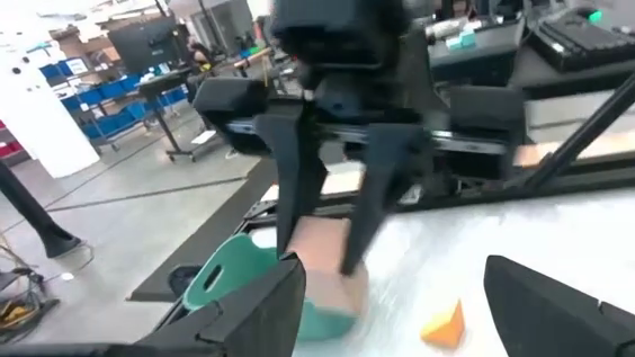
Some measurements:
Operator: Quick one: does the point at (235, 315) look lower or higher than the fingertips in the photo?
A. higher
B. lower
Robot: B
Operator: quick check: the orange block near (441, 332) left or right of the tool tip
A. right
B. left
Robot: A
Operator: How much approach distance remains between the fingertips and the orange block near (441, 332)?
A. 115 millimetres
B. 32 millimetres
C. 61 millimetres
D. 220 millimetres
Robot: D
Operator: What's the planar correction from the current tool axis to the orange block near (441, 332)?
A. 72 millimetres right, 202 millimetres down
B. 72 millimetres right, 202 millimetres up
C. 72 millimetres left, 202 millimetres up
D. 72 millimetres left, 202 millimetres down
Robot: A
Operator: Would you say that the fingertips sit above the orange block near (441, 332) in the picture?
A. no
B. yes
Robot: B
